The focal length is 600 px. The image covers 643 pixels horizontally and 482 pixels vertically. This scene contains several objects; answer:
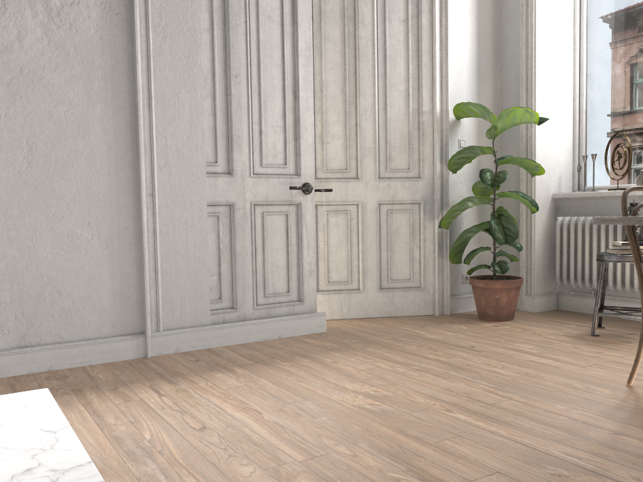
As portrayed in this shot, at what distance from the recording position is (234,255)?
384 cm

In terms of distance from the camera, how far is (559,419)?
2.34 meters

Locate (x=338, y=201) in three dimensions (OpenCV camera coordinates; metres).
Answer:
(0.13, -0.30, 4.58)

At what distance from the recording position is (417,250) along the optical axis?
471 cm

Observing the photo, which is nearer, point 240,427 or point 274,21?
point 240,427

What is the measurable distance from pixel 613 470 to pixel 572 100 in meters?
3.78

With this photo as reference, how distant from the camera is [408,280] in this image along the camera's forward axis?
470cm

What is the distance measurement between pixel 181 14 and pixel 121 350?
78.4 inches

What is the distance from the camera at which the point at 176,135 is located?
359cm

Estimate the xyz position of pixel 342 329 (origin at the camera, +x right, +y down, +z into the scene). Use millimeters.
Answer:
(145, 623, 4218)

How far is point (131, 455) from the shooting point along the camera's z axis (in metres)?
2.06

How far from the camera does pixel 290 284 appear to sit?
13.3 feet

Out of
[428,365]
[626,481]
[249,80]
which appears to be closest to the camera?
[626,481]

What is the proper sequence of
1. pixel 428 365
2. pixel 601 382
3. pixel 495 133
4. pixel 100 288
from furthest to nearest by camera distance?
pixel 495 133 → pixel 100 288 → pixel 428 365 → pixel 601 382

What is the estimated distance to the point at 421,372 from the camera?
306 centimetres

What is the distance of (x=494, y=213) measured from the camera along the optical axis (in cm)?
450

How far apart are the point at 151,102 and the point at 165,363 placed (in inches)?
58.7

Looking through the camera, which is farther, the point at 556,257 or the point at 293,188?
the point at 556,257

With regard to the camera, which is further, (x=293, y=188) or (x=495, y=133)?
(x=495, y=133)

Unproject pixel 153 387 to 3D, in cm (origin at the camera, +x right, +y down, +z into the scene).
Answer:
(-80, 70, 288)

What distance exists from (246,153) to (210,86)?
1.52ft

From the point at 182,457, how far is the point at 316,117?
304 cm

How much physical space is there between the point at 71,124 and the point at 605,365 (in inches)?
122
